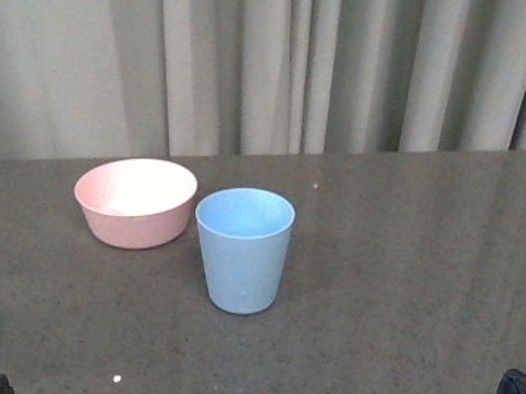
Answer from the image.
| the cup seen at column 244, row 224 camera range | 493 mm |
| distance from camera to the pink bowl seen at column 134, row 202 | 625 mm |
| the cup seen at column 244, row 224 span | 104 mm |
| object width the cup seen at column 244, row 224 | 64 mm |
